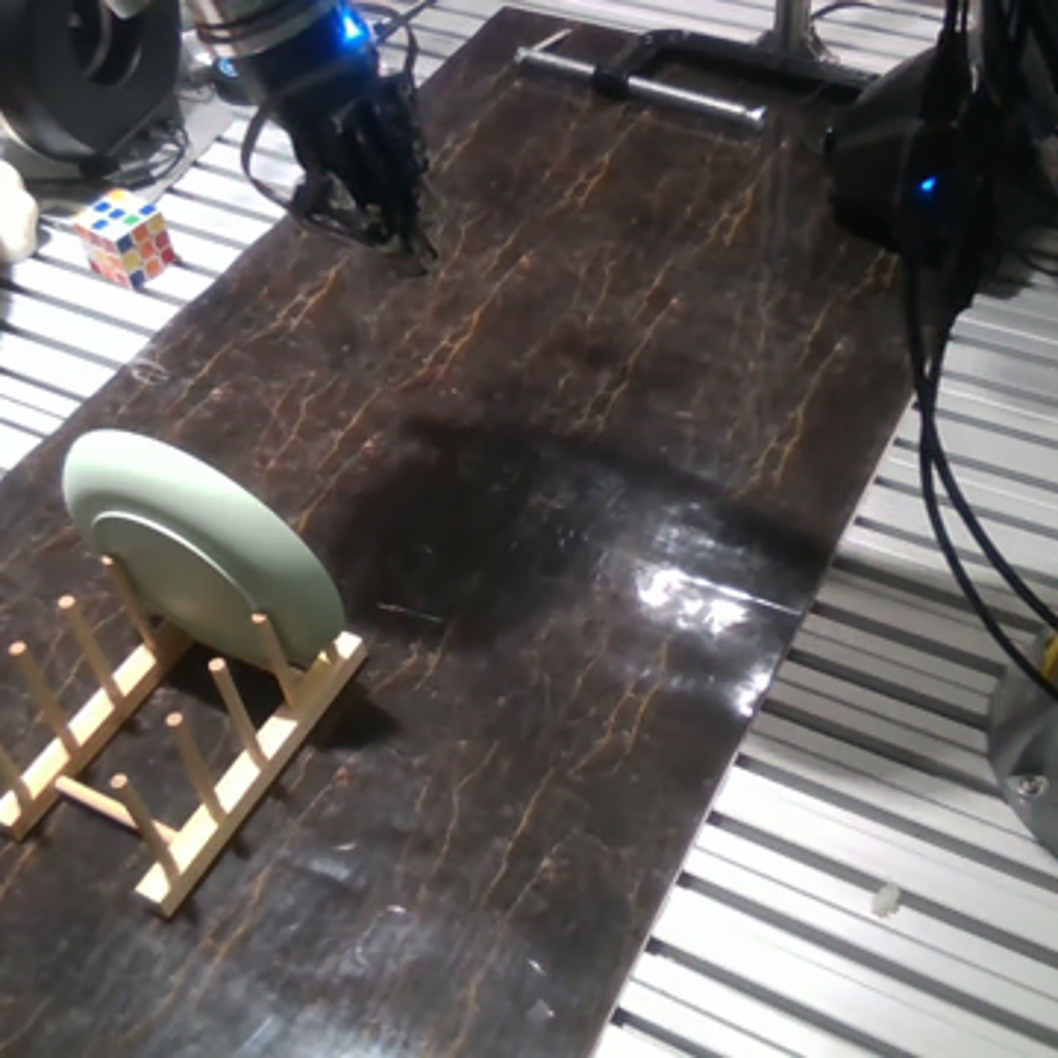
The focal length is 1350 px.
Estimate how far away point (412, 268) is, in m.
0.82
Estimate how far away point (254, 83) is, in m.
0.72
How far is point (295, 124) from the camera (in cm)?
72.8
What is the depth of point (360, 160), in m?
0.76
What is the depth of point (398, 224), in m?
0.80
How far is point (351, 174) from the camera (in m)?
0.76
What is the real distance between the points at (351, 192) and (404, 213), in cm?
4.1
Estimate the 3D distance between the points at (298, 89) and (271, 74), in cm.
1.5
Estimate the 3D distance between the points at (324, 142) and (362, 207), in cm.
6.6
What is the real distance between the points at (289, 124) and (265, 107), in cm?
1.5
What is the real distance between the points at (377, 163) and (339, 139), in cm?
2.9
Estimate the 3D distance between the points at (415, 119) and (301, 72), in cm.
11.4
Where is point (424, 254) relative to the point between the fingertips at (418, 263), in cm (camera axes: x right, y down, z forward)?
0.4, -0.5, -0.1
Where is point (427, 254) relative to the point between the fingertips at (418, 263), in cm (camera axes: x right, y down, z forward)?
0.6, -0.5, -0.2
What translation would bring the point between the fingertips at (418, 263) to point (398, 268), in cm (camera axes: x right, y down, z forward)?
-1.0, 0.7, -1.7
